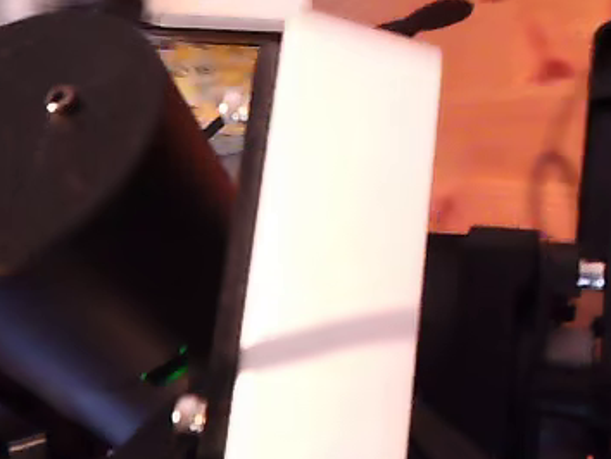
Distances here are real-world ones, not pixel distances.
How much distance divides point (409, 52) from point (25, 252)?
65mm

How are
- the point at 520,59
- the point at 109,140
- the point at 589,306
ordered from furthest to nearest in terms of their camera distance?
1. the point at 520,59
2. the point at 589,306
3. the point at 109,140

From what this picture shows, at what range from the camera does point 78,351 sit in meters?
0.142

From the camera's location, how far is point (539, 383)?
162 millimetres

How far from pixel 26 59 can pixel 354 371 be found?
9.0 cm

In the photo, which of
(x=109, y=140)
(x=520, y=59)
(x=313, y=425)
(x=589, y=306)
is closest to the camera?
(x=313, y=425)

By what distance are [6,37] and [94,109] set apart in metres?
0.032

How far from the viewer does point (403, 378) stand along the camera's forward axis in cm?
9.6

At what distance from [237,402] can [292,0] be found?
70.9 cm

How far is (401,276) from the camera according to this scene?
0.320ft

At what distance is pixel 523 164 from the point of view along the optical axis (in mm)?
397

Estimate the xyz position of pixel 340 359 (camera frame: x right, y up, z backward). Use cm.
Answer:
(0.4, -1.6, -9.5)

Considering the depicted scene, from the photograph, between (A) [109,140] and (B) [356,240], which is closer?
(B) [356,240]

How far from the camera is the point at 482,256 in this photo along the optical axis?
168mm

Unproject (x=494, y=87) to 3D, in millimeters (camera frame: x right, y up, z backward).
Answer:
(101, 76, -424)

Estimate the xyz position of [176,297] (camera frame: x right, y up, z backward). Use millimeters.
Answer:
(-24, -13, -145)

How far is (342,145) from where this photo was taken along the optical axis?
0.099m

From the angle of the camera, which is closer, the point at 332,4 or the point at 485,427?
the point at 485,427

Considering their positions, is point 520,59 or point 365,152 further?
point 520,59

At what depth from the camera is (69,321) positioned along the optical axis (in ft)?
0.444

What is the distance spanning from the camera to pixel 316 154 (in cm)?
9.8

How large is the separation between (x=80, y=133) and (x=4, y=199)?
0.054 feet
